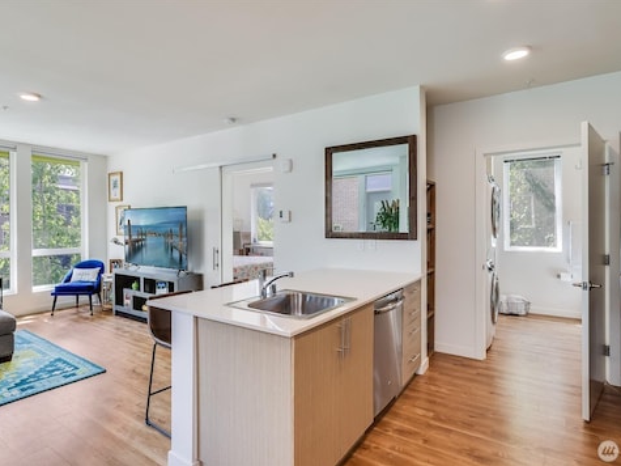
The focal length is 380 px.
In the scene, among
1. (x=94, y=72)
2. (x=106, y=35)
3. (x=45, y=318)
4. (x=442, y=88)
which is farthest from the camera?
(x=45, y=318)

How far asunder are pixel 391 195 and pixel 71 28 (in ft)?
8.56

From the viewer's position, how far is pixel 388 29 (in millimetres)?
2263

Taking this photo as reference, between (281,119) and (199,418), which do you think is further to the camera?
(281,119)

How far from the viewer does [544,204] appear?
18.6 feet

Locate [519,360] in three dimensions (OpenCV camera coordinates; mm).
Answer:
(1930, 1187, 3669)

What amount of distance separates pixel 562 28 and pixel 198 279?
427 cm

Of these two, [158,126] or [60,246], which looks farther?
[60,246]

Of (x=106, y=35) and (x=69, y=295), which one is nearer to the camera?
(x=106, y=35)

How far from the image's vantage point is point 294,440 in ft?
5.20

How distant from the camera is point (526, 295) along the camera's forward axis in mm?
5656

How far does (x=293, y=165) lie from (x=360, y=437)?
8.60 ft

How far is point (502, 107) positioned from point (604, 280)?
164cm

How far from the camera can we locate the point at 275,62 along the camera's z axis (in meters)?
2.66

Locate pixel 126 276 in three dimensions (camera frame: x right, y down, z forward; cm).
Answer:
(-265, 63, 519)

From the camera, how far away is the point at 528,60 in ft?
9.17

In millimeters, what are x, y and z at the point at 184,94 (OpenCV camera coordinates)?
(-1128, -1233, 3272)

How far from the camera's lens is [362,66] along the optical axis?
2.78 meters

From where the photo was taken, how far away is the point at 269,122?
413cm

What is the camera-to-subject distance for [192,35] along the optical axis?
223 centimetres

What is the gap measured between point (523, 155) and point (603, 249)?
9.59 ft

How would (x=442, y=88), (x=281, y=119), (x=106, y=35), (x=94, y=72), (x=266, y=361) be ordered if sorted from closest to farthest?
(x=266, y=361) → (x=106, y=35) → (x=94, y=72) → (x=442, y=88) → (x=281, y=119)

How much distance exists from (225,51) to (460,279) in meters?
2.86
